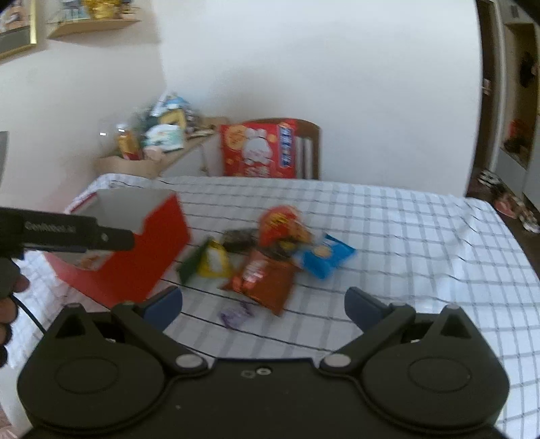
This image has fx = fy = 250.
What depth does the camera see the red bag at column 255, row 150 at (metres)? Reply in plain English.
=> Along the camera's viewing axis, the red bag at column 255, row 150 is 1.092 m out.
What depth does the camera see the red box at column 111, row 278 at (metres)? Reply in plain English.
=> Along the camera's viewing axis, the red box at column 111, row 278 is 0.296 m out.
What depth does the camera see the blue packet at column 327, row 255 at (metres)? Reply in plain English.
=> Along the camera's viewing axis, the blue packet at column 327, row 255 is 0.354 m out.
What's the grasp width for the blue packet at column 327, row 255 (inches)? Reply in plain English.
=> The span of the blue packet at column 327, row 255 from edge to edge is 1.9 in.
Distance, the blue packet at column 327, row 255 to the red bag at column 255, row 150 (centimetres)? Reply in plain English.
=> distance from the blue packet at column 327, row 255 to the red bag at column 255, row 150 is roughly 84.8 cm
